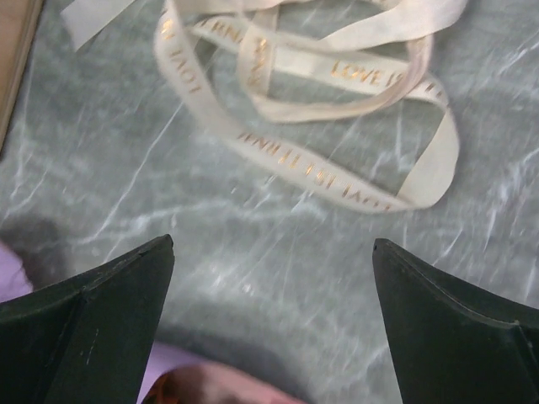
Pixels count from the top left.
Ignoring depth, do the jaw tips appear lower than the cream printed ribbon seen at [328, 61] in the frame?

yes

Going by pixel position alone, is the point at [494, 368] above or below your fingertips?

below

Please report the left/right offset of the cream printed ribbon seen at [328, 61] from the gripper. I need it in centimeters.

right: 3.4 centimeters

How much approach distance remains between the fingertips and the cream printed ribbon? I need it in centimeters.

14.3 centimeters

